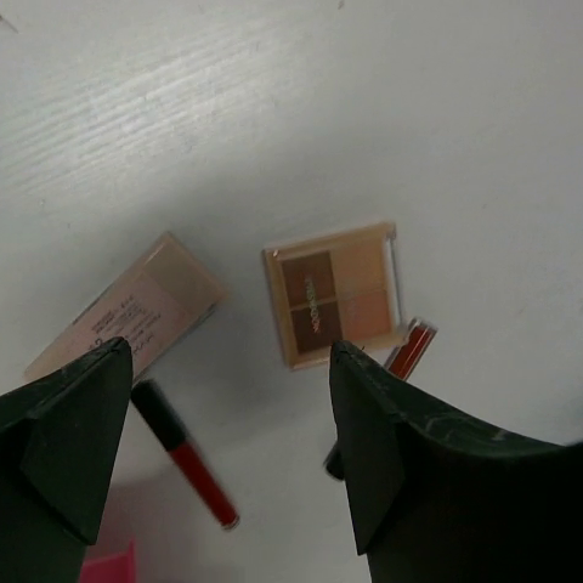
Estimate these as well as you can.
Q1. How far forward must the end effector still travel before its fingertips draw even with the square tan palette at pixel 334,284? Roughly is fine.
A1. 8 centimetres

Q2. sideways move needed to align with the square tan palette at pixel 334,284? Roughly is fine.
A2. 5 centimetres to the right

